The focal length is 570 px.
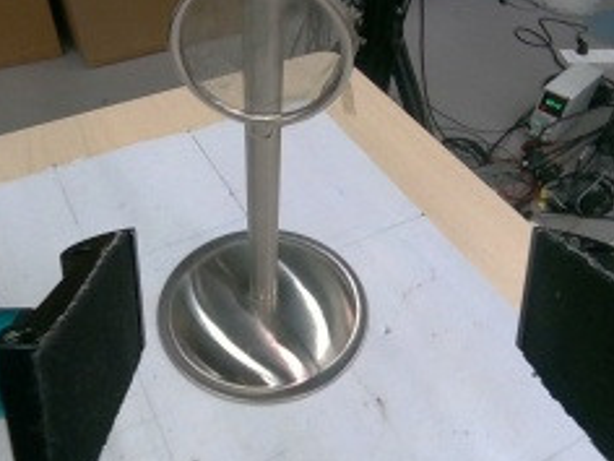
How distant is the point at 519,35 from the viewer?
2032mm

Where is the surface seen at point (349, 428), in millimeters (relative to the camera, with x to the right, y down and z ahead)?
(26, 119, 339)

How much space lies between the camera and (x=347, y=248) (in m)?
0.441

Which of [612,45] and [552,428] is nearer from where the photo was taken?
[552,428]

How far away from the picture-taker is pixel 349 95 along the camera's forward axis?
625 mm

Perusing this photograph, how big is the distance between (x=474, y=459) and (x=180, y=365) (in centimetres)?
18.6

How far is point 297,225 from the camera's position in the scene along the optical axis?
45.7 cm

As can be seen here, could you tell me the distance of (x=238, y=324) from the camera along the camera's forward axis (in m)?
0.383

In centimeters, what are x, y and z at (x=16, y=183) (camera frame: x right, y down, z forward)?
(-25.2, -4.1, 47.6)

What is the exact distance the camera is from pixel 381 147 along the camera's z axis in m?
0.560

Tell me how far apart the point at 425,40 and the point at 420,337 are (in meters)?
1.789

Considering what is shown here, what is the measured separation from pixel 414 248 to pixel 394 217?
0.036 meters

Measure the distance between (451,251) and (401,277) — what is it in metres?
0.049

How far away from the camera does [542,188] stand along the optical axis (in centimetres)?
144.5

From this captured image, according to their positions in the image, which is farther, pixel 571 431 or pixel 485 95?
pixel 485 95

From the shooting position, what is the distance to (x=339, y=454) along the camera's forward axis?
1.073 ft

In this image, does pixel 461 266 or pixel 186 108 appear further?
pixel 186 108

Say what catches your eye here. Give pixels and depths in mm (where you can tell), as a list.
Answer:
- hanging ring (261, 40)
- metal stand (261, 225): 345 mm
